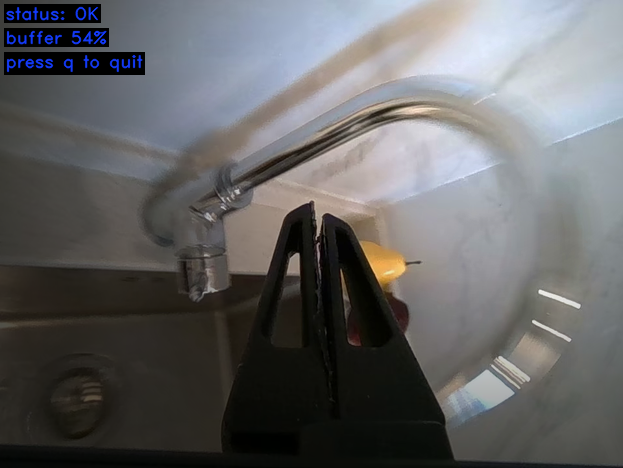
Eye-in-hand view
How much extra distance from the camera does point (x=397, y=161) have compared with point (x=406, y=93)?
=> Looks like 250 mm.
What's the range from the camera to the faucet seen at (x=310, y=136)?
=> Roughly 316 mm.
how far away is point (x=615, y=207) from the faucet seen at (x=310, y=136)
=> Close to 400 mm.
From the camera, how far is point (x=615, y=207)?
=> It's 511 mm away.
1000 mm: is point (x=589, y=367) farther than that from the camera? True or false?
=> False
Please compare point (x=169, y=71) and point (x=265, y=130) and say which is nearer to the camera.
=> Point (x=169, y=71), by the look of it.
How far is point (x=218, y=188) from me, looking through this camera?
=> Close to 368 mm.
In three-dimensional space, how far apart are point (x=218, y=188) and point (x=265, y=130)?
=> Just about 79 mm.
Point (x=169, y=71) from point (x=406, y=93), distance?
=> Around 171 mm.
